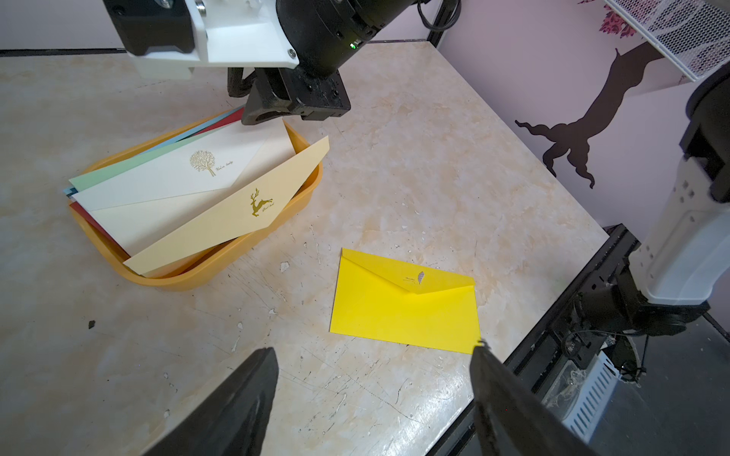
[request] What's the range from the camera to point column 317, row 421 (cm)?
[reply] 27.3 cm
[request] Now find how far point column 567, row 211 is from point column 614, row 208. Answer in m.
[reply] 0.155 m
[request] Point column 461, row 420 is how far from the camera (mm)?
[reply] 314 mm
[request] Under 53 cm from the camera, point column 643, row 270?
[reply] yes
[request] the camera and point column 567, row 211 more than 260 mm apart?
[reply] yes
